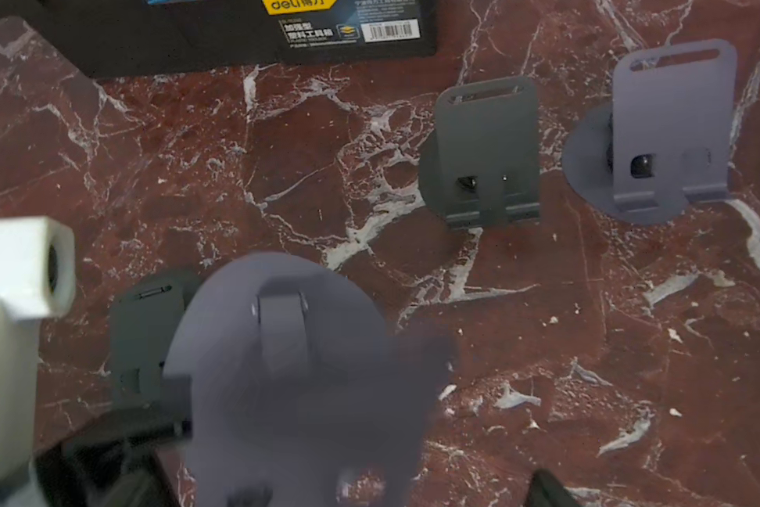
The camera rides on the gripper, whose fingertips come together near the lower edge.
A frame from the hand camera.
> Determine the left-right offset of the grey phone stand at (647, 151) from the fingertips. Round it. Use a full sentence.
I need to move sideways to line up with the grey phone stand at (647, 151), and the move is 17 centimetres right.
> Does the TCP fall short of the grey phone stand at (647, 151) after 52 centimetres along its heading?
No
